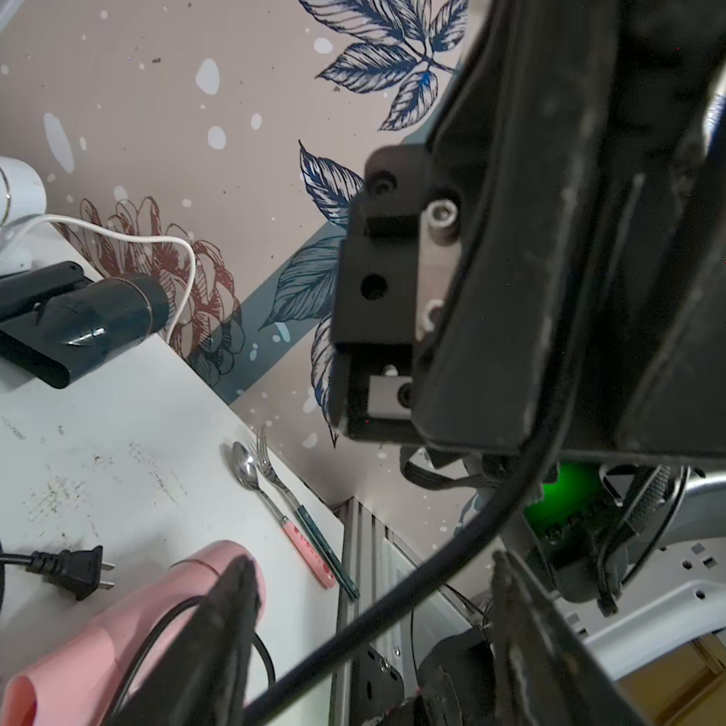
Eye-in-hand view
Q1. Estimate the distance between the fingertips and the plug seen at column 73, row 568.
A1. 0.284 meters.

